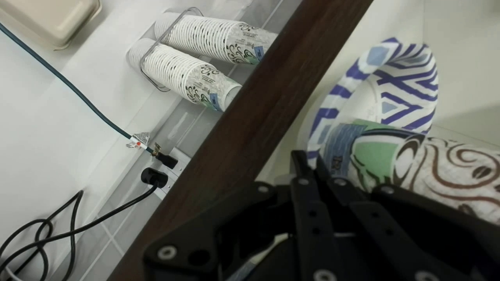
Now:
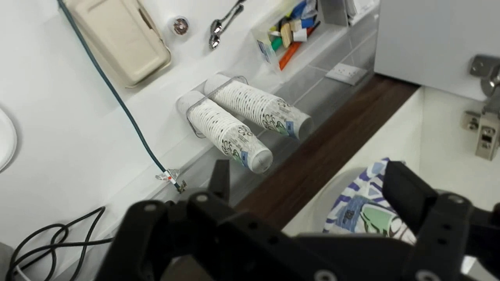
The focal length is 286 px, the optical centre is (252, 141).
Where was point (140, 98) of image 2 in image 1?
[79, 61]
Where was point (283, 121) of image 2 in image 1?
[251, 49]
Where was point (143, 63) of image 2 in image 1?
[63, 14]
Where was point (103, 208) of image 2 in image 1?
[81, 192]
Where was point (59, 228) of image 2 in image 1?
[41, 223]
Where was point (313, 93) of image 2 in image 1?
[281, 11]
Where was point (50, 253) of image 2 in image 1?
[39, 252]
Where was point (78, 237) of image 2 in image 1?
[63, 228]
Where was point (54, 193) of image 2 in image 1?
[20, 190]
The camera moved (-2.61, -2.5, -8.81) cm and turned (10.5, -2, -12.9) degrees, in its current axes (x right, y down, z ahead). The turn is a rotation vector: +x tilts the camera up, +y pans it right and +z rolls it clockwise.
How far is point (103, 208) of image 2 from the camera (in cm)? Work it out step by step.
In image 1: (81, 192)
Lens distortion: small
Corrected for the turn = (81, 192) rotated by (-10.5, 2, 12.9) degrees = (75, 206)
Parallax in x = 75 − 103 = -28 px
Pixels from centre = 75 − 252 = -177 px
Depth = (focal length × move right − pixels from centre × move ahead) / parallax = (286 × (-2.61) − (-177) × (-8.81)) / (-28) = (-746.46 − 1559.37) / (-28) = -2305.83 / (-28) = 82.4 cm
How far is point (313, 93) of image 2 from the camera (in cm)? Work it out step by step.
In image 1: (281, 11)
Lens distortion: small
Corrected for the turn = (281, 11) rotated by (-10.5, 2, 12.9) degrees = (310, 79)
Parallax in y = 79 − 93 = -14 px
Pixels from centre = 79 − 141 = -62 px
Depth = (focal length × move down − pixels from centre × move ahead) / parallax = (286 × (-2.5) − (-62) × (-8.81)) / (-14) = (-715 − 546.22) / (-14) = -1261.22 / (-14) = 90.1 cm
